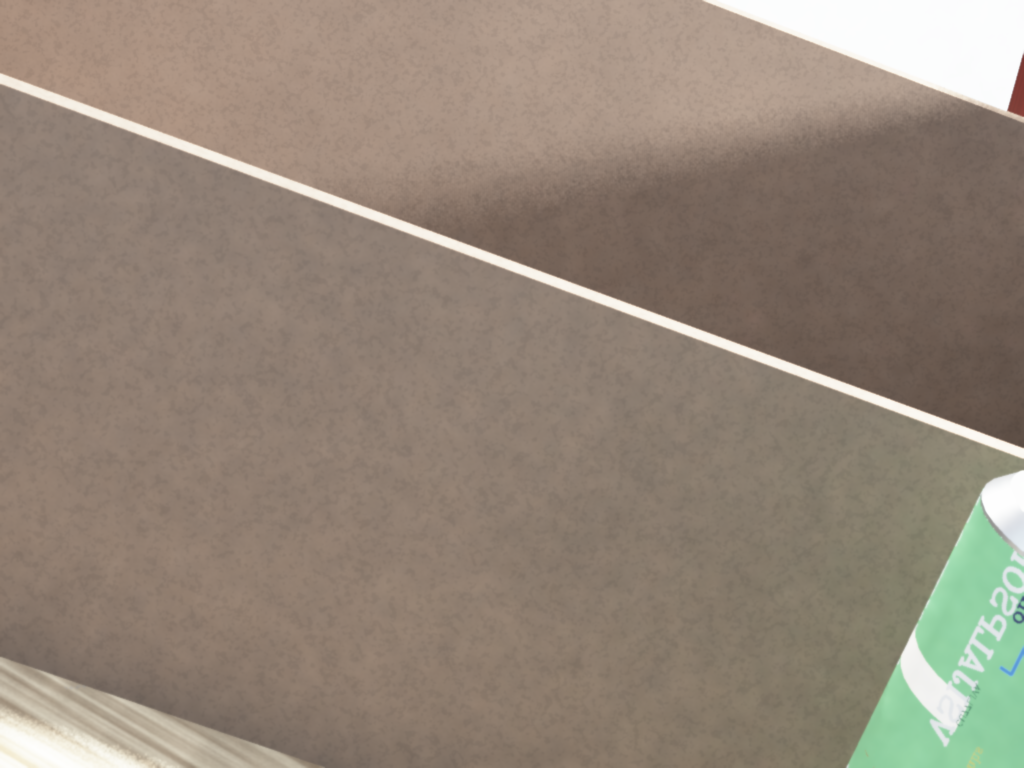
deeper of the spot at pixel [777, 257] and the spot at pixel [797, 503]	the spot at pixel [777, 257]
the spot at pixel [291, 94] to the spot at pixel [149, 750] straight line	10.9 inches
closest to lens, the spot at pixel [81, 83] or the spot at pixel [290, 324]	the spot at pixel [290, 324]
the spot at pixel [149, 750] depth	28.7 inches
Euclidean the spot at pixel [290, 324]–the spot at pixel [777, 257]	11.5 inches
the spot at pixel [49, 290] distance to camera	27.9 inches
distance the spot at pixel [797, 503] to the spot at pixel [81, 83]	12.2 inches
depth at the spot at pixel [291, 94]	37.8 inches
